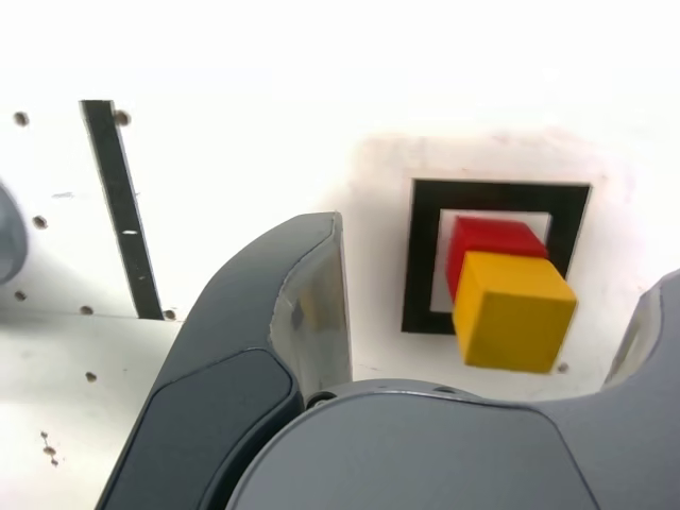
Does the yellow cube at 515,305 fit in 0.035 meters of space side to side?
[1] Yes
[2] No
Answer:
2
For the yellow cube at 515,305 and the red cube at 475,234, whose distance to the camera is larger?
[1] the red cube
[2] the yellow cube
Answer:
1
